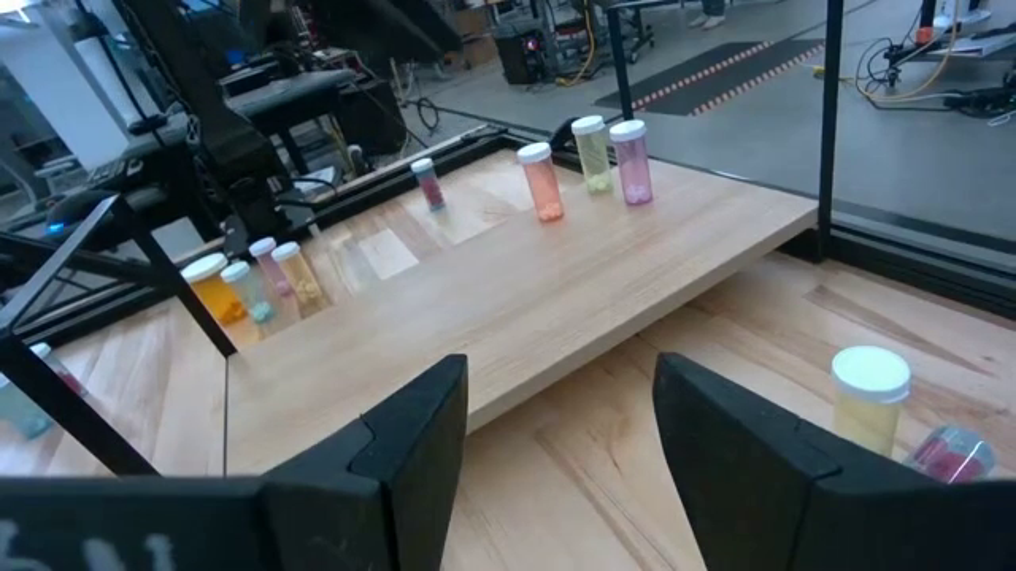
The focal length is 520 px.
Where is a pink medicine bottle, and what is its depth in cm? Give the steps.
Pixel: (534, 153)
Opposite edges: (532, 145), (549, 221)
Size in the image = sqrt((549 - 532)^2 + (221 - 145)^2) = 78 px
Real size ≈ 6.5 cm
Depth = focal length * real size / size in the image = 520 * 6.5 / 78 = 43.3 cm
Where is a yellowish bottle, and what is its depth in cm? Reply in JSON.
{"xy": [869, 367], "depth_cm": 20.4}
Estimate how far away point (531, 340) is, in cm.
30.8
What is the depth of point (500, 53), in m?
5.162
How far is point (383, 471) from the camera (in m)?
0.061
